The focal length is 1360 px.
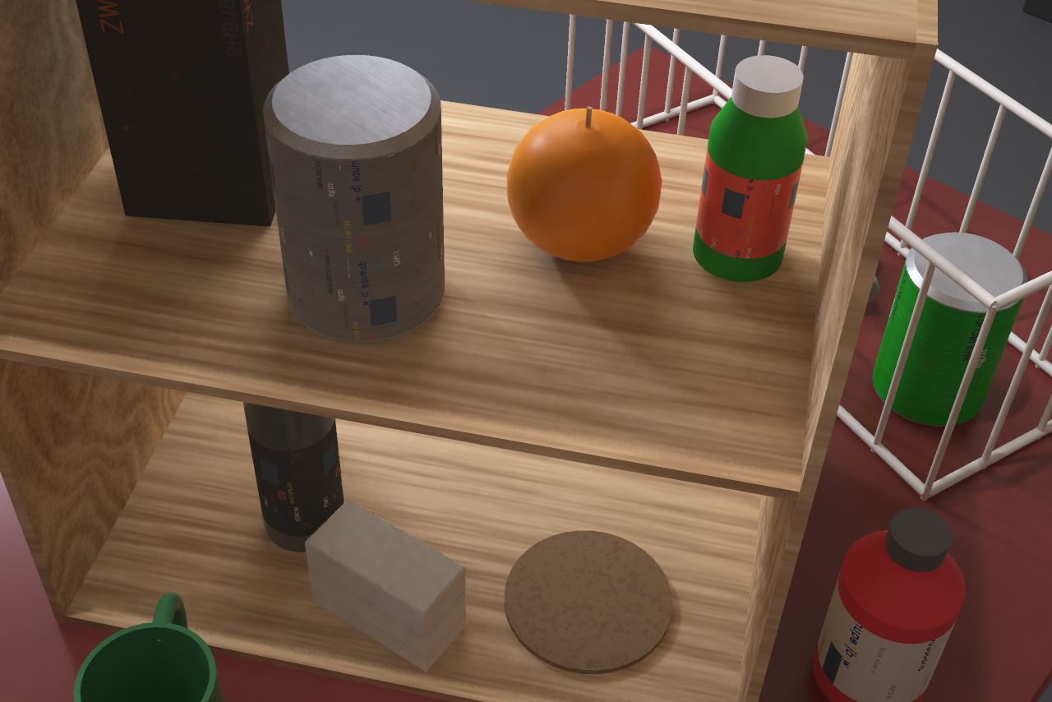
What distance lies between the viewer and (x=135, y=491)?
82.6 cm

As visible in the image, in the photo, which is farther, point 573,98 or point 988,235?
point 573,98

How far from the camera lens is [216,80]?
617mm

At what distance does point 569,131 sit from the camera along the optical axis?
2.052 ft

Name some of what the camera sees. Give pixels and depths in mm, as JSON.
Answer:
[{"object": "bottle", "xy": [752, 173], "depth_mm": 611}]

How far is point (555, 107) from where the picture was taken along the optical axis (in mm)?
1141

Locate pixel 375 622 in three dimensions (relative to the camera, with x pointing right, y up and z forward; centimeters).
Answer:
(-8.2, -14.8, 74.2)

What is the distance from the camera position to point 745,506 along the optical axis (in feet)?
2.725

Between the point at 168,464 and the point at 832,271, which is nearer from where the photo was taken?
the point at 832,271

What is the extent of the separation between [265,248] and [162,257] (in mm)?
49

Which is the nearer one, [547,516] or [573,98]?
[547,516]

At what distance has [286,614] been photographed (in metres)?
0.766

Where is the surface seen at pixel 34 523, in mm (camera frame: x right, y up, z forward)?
(-256, -90, 707)

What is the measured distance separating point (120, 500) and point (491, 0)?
48.5 centimetres

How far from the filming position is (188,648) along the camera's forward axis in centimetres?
67.8

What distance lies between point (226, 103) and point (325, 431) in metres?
0.198

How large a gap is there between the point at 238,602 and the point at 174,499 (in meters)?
0.089

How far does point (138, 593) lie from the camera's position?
0.774 metres
